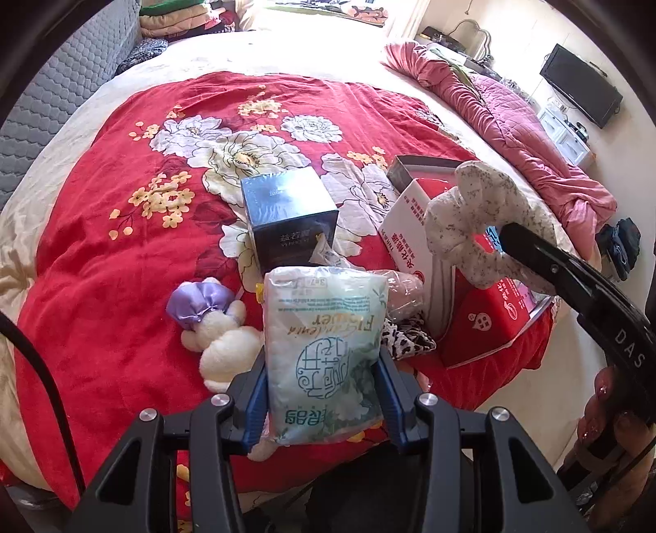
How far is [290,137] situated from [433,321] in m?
0.336

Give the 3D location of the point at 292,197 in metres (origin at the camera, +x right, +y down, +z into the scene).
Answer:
(-0.029, -0.077, 0.207)

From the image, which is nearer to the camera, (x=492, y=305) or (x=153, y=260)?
(x=492, y=305)

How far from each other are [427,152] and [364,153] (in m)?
0.154

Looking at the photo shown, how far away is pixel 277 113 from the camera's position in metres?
0.381

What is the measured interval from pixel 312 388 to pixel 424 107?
802 millimetres

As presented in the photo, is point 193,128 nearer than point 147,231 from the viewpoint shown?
No

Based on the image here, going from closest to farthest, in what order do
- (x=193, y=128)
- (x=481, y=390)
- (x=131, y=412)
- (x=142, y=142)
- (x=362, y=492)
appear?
(x=131, y=412)
(x=362, y=492)
(x=481, y=390)
(x=142, y=142)
(x=193, y=128)

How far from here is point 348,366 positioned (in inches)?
3.77

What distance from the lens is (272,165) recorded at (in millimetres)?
307

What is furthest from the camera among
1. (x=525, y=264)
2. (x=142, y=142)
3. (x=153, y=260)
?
(x=142, y=142)

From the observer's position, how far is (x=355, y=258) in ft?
0.869

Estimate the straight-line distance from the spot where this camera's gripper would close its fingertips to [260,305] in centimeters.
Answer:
11.4

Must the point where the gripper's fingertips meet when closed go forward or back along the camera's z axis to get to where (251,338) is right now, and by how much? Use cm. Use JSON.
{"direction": "forward", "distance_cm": 5.2}

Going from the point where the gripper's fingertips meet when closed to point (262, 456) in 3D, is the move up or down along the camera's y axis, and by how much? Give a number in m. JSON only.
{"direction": "down", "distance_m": 0.090}

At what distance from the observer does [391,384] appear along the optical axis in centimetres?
8.7

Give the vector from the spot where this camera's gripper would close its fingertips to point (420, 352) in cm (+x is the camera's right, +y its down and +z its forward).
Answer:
(7.1, 1.4, 4.3)

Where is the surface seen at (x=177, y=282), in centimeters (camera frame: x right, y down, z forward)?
(-13.9, -0.4, 20.8)

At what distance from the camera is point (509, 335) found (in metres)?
0.164

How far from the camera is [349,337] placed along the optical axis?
0.096m

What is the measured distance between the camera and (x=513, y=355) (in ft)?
0.870

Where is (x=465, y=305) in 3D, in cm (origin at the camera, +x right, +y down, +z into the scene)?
(12.1, 1.6, 19.5)

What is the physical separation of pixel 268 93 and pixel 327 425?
0.570 metres

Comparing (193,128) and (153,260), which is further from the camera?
(193,128)

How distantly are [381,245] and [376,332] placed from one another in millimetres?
192

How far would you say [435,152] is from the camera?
1.415 ft

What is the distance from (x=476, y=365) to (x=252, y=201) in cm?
29.3
